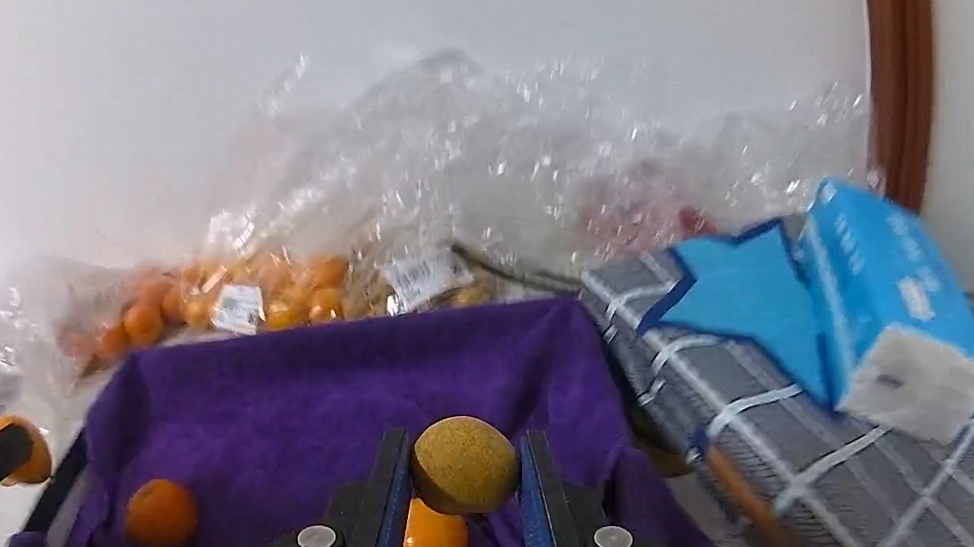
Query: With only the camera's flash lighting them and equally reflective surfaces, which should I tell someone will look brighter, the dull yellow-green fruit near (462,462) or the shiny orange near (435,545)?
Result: the dull yellow-green fruit
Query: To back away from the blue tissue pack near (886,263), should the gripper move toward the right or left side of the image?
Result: left
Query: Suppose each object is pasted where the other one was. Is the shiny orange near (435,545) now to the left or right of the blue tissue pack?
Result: right
